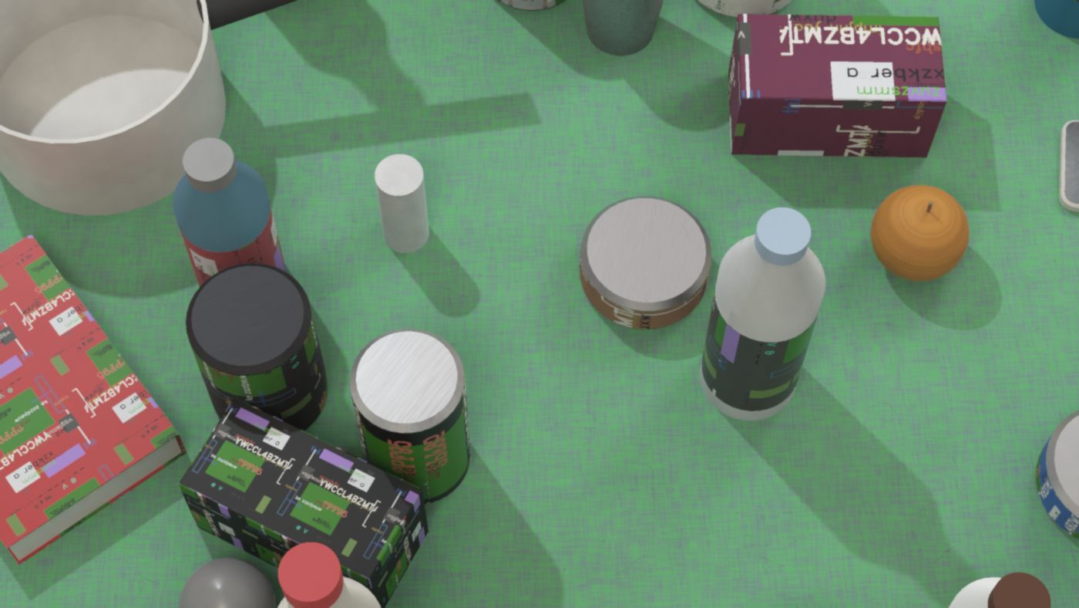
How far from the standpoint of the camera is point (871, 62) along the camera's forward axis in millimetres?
1226

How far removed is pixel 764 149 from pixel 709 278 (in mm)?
104

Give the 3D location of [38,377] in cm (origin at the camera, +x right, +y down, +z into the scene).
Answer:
(-31.3, 4.6, 116.4)

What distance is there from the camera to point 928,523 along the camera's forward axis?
1154 millimetres

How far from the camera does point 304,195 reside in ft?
4.133

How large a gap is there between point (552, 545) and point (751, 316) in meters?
0.198

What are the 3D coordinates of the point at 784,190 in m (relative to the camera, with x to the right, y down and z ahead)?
(0.167, -0.077, 1.263)

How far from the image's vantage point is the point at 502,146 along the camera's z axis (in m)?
1.278

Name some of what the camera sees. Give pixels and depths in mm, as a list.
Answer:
- bottle (762, 318): 1064 mm
- can (645, 262): 1197 mm

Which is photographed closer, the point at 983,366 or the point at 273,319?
the point at 273,319

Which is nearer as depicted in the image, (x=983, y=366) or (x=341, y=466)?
(x=341, y=466)

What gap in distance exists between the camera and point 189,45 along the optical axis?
1.310 metres

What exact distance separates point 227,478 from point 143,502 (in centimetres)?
9.8

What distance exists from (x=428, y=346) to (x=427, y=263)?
0.172 m

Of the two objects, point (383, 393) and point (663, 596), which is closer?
point (383, 393)

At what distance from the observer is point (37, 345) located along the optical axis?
46.21 inches

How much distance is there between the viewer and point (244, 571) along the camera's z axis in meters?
1.086

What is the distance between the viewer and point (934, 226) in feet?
3.889
